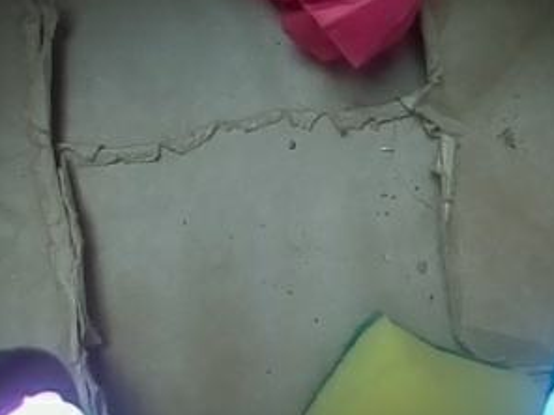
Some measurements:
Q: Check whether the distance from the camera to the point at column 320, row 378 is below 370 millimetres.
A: Yes.
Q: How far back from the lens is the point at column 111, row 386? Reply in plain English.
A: Close to 174 millimetres.
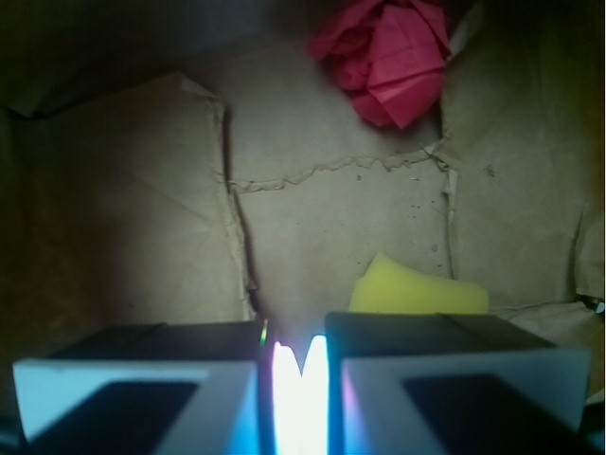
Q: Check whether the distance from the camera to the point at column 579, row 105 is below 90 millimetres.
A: No.
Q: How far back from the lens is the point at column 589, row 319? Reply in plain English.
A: Close to 128 millimetres.
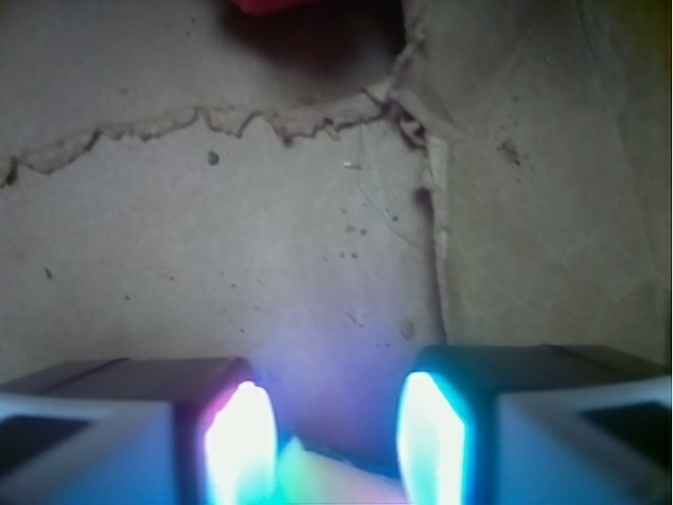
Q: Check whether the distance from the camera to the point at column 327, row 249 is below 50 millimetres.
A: No.
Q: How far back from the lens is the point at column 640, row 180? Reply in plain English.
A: Close to 74 millimetres.
